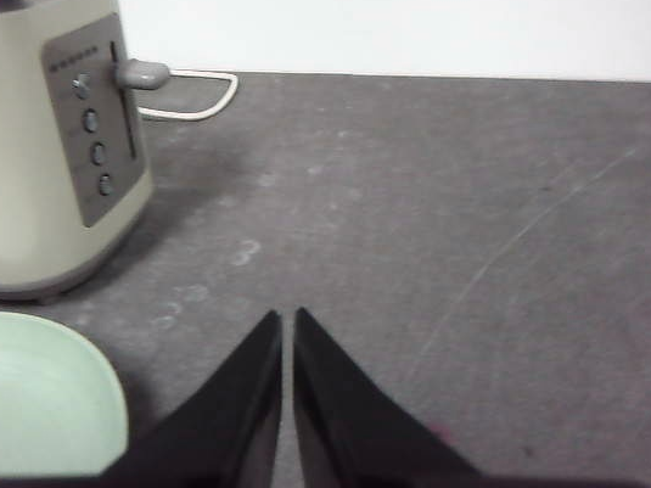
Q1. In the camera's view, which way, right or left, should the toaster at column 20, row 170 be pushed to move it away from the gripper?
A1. left

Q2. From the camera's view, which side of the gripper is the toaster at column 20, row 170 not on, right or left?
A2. right

